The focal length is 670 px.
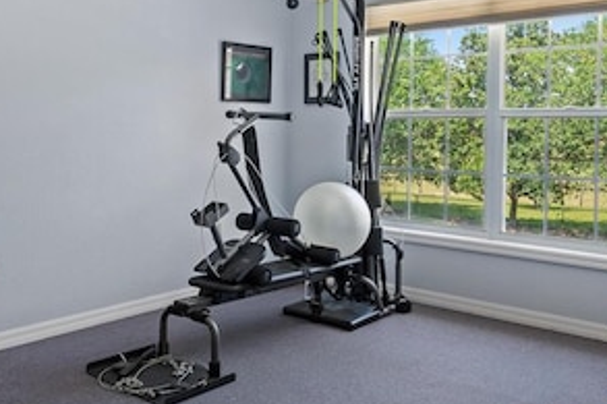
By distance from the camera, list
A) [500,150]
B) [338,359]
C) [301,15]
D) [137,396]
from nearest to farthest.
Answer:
[137,396], [338,359], [500,150], [301,15]

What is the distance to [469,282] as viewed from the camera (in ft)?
15.9

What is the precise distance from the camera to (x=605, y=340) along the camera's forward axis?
168 inches

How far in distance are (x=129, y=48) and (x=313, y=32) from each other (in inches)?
69.0

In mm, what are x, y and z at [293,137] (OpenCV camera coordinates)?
(-96, -570, 5826)

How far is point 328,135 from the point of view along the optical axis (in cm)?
560

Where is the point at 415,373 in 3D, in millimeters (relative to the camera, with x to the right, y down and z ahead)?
(574, 874, 3692)

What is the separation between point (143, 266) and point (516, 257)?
2509 millimetres

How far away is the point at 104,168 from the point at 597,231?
10.4ft

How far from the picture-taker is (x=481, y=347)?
4.12 meters

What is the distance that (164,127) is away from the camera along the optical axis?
4.73 m

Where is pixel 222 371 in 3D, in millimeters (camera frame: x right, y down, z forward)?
(-430, 872, 3662)

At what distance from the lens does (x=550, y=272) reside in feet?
14.7

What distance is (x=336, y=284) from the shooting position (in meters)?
4.98

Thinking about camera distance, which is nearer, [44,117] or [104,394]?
[104,394]

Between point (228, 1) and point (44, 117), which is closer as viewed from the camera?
point (44, 117)

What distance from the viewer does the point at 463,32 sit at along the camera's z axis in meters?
4.85

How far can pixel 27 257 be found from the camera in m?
4.00

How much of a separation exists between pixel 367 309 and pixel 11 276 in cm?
230

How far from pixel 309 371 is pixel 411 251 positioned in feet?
5.63

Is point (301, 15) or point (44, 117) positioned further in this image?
point (301, 15)

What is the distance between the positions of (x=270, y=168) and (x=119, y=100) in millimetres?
1663

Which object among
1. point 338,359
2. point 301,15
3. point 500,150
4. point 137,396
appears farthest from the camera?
point 301,15
